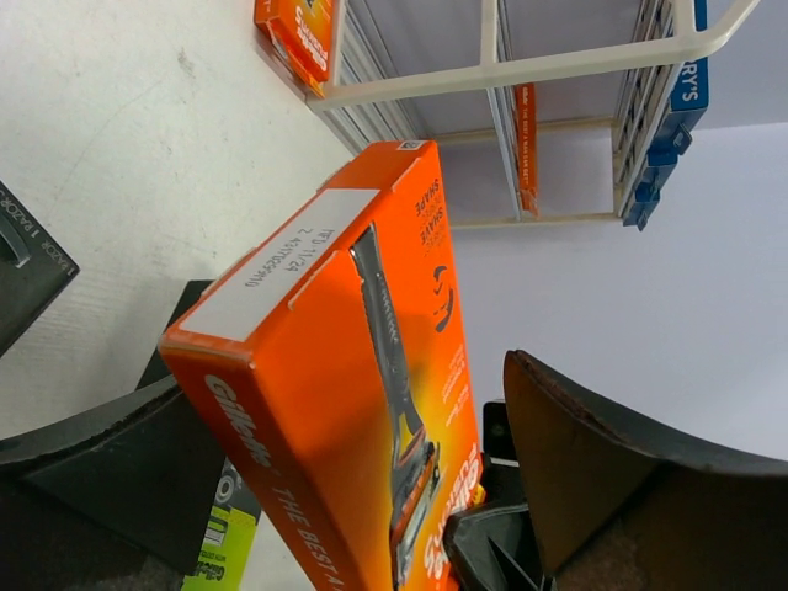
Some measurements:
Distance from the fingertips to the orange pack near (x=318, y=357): 0.052 m.
